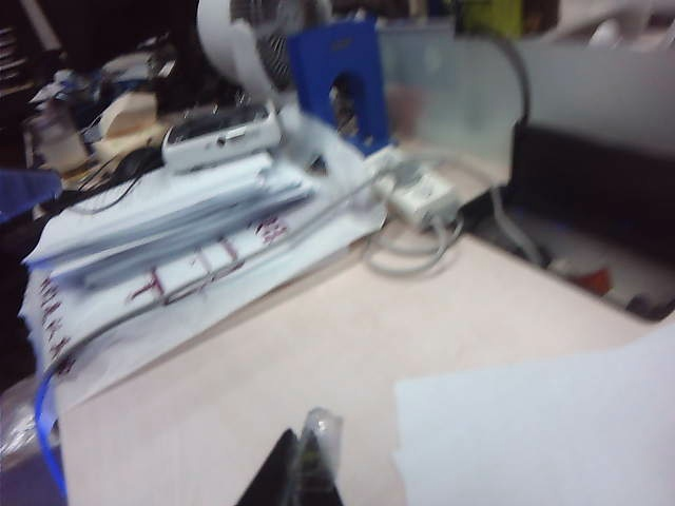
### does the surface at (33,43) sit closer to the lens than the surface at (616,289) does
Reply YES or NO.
NO

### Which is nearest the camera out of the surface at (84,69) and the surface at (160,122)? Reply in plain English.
The nearer one is the surface at (84,69).

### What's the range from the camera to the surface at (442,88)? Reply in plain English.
Maybe 27.8 in.

